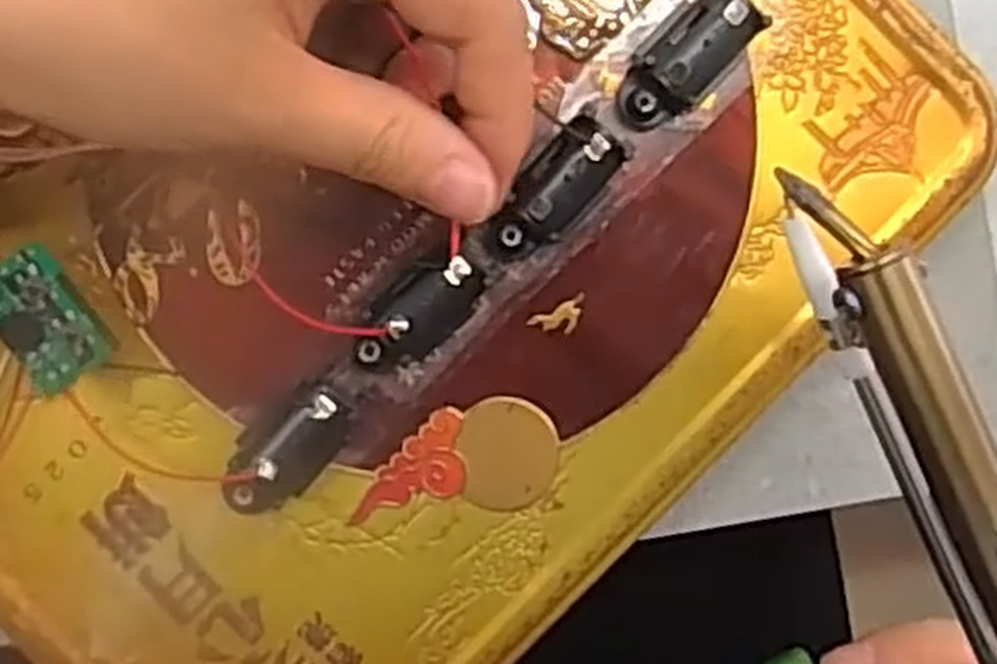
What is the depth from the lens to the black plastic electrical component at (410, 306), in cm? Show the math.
Opposite edges: (360, 366), (472, 265)
Physical size parallel to the image plane ≈ 3.2 cm
Size in pixels = √((472 − 360)² + (366 − 265)²) = 151 px
Focal length ≈ 1090 px
Depth = focal length × physical size ÷ size in pixels = 1090 × 3.2 ÷ 151 = 23.1 cm
